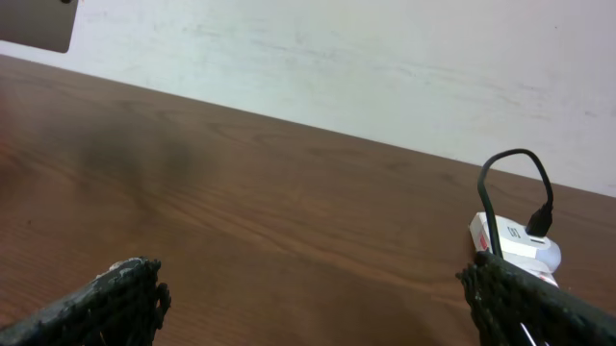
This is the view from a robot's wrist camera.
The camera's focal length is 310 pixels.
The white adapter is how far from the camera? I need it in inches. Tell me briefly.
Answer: Looks like 12.1 inches.
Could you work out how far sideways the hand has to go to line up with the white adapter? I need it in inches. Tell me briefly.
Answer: 8.8 inches to the right, roughly.
